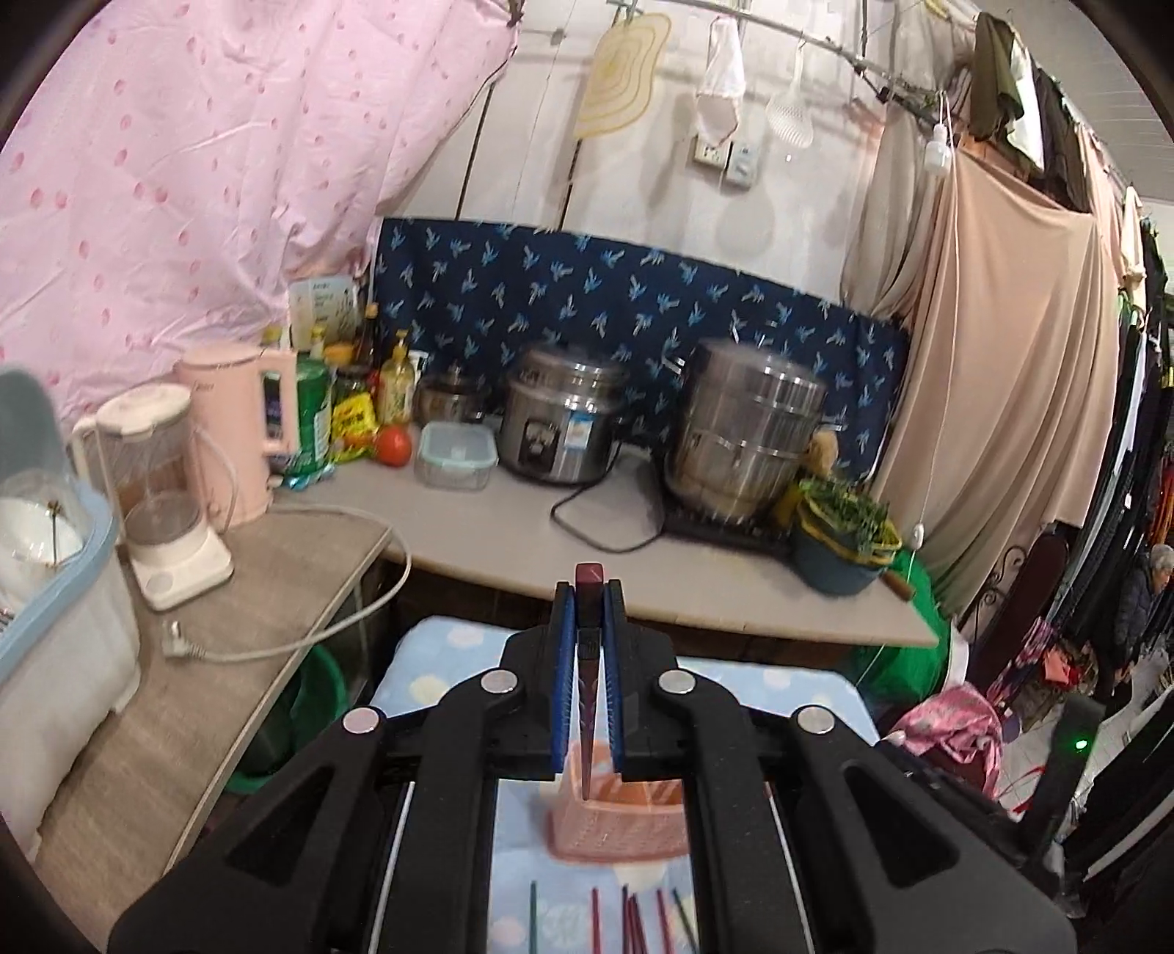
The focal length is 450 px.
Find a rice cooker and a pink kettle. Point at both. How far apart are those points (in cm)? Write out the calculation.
Rice cooker: at (562, 415), depth ≈ 84.9 cm
Pink kettle: at (243, 434), depth ≈ 48.6 cm
Offset in the image plane ≈ 42.9 cm
Depth offset = 84.9 − 48.6 = 36.3 cm
Distance = √(offset in the image plane² + depth offset²) = √(42.9² + 36.3²) = 56.2 cm
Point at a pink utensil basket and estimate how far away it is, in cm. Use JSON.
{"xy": [624, 823], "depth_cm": 26.8}
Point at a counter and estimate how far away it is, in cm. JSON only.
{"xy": [514, 529], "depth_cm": 76.0}
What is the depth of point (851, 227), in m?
1.00
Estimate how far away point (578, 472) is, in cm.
91.9
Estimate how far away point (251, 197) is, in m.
0.49
